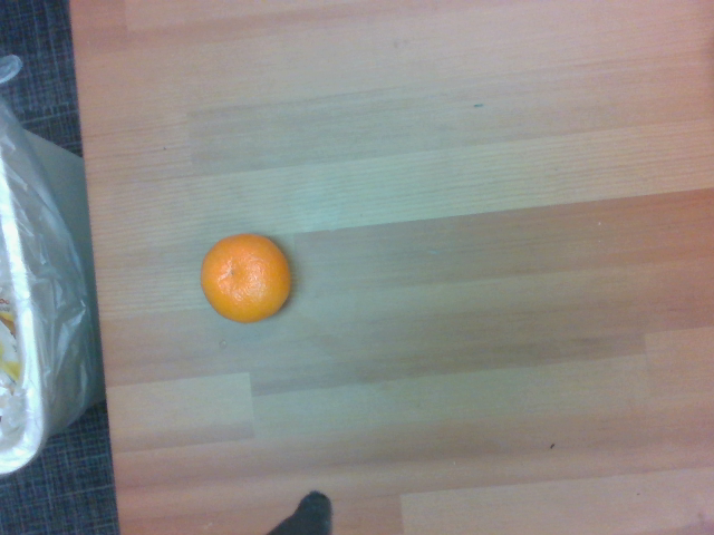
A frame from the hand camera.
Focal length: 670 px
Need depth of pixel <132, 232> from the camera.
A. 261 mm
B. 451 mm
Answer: B
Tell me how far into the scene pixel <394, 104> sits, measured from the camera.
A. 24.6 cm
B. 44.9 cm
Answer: B
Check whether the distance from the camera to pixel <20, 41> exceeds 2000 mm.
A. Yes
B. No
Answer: B
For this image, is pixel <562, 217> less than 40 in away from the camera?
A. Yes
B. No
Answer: A
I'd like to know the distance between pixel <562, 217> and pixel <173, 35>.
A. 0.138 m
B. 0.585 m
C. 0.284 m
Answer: C
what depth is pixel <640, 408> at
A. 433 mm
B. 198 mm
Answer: A
